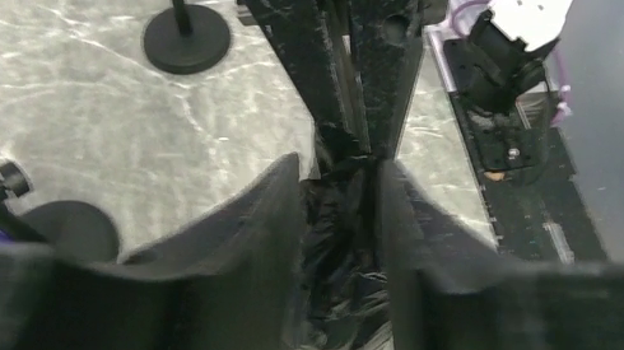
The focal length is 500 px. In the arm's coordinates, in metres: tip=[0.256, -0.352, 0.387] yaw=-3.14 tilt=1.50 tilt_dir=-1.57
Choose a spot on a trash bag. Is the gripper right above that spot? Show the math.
Trash bag: at (338, 326)
Where the gripper would land: (339, 176)
Error right in the image ≈ 0.003 m
Error up in the image ≈ -0.033 m
Image right, in the arm's axes = (cos(yaw), sin(yaw)) = (cos(-3.14), sin(-3.14)) = (-1.000, -0.002)
Image up, in the arm's axes = (-sin(yaw), cos(yaw)) = (0.002, -1.000)
Move = error right * image right + error up * image up = 0.003 * (-1.000, -0.002) + (-0.033) * (0.002, -1.000) = (-0.003, 0.033) m
Goal = tip + move = (0.256, -0.352) + (-0.003, 0.033) = (0.253, -0.319) m
Distance to move = sqrt((-0.003)^2 + 0.033^2) = 0.033 m
Lined up (within 0.02 m)? 0.033 >= 0.02, so no
